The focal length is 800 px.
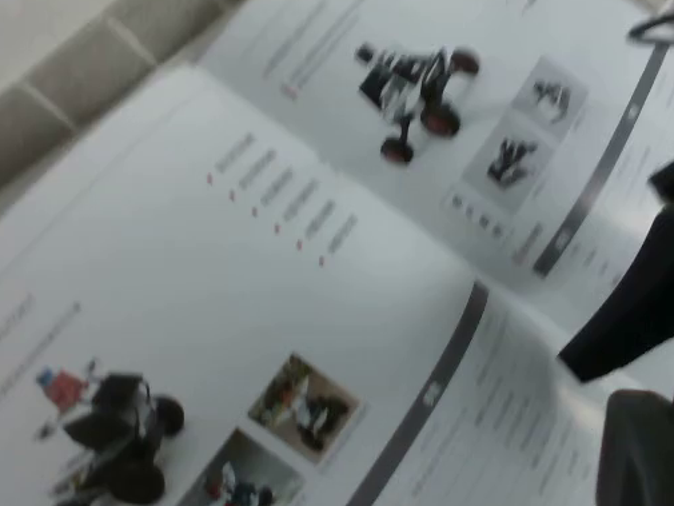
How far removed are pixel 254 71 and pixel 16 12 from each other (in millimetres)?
105

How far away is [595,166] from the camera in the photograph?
404 millimetres

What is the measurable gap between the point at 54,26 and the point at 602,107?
0.27 meters

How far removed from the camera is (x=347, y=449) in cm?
32.0

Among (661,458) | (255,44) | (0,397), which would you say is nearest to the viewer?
(661,458)

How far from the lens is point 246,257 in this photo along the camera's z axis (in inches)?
13.11

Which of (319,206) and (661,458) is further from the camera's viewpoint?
(319,206)

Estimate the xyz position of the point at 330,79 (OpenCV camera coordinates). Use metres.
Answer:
(-0.003, -0.084, 0.387)

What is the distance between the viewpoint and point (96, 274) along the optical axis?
32.1cm

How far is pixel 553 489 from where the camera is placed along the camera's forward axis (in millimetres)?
330

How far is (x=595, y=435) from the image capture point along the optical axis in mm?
345

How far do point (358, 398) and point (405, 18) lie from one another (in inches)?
7.85

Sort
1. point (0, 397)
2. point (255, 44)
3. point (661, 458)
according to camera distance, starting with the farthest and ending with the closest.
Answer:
point (255, 44)
point (0, 397)
point (661, 458)

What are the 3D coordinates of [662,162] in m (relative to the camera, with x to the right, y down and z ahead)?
(0.170, -0.048, 0.421)

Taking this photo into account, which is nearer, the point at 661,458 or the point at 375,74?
the point at 661,458

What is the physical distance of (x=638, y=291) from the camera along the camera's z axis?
0.984ft

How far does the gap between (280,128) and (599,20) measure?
0.21 meters

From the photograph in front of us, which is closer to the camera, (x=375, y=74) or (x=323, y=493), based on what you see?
(x=323, y=493)

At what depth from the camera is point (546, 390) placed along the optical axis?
34.7 cm

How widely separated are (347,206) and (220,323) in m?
0.08

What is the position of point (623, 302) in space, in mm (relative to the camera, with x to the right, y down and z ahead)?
(108, 19, 303)

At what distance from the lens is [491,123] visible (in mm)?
398

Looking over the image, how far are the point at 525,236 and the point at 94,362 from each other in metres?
0.20
